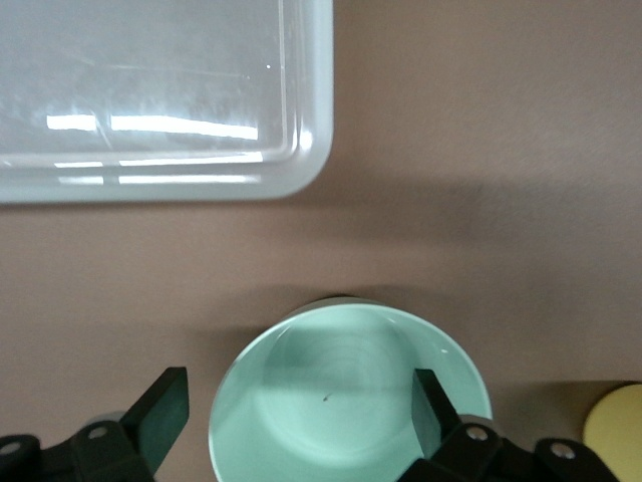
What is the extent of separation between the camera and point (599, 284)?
0.202 metres

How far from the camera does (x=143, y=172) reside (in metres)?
0.184

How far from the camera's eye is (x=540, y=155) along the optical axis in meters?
0.189

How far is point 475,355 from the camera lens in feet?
0.679

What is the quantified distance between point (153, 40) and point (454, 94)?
0.460 feet

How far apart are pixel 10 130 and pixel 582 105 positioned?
269 millimetres

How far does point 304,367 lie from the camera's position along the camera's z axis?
0.204 metres

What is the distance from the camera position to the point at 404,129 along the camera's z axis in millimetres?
185

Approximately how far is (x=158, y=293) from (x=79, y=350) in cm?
5.2

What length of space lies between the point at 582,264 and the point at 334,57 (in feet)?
0.532

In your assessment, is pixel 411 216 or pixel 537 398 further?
pixel 537 398

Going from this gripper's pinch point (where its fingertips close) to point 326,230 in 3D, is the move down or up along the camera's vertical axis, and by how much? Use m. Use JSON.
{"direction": "up", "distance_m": 0.070}

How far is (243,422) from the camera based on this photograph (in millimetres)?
189

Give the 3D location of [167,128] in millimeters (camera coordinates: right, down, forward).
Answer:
(-73, -55, 180)

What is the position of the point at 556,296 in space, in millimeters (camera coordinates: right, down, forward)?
(121, 27, 202)

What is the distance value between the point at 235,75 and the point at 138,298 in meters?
0.118

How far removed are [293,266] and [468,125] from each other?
0.109 meters

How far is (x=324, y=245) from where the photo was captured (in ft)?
0.633

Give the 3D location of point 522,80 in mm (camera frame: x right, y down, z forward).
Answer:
(94, -78, 182)

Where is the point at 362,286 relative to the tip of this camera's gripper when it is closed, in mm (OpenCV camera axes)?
(30, -41, 33)

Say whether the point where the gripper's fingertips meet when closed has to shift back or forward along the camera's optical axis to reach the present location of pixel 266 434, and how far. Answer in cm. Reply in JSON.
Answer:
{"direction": "forward", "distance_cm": 3.6}

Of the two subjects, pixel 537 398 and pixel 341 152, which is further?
pixel 537 398

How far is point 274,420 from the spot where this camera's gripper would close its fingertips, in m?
0.053

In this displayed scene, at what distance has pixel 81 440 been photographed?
102 mm
